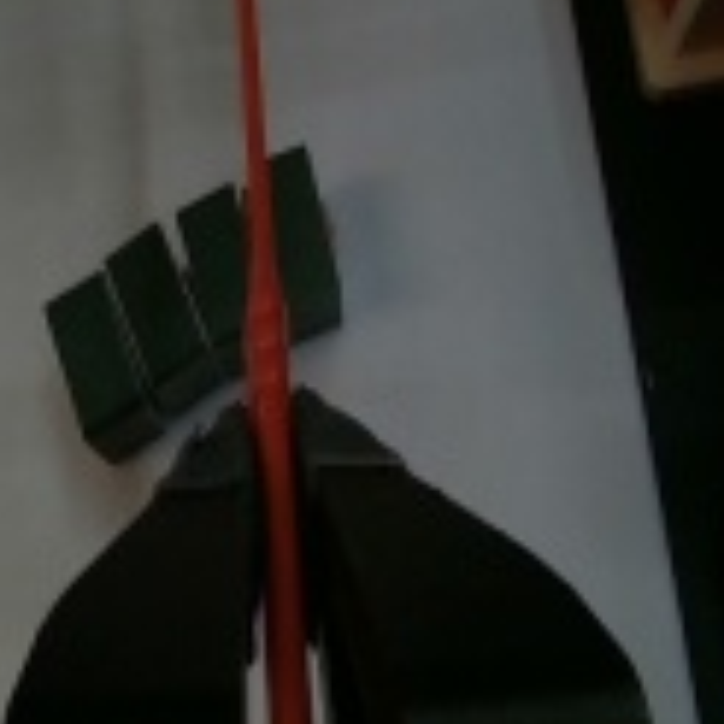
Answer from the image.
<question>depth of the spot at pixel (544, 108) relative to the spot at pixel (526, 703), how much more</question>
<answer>10.2 inches</answer>
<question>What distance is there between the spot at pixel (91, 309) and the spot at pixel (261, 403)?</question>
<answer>7.1 inches</answer>
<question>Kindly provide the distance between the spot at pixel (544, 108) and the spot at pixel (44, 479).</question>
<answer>7.9 inches</answer>
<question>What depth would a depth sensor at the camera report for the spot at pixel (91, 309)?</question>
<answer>11.4 inches</answer>
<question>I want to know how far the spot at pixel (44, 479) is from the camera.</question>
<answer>12.2 inches</answer>
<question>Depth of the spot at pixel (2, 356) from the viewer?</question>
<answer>12.6 inches</answer>
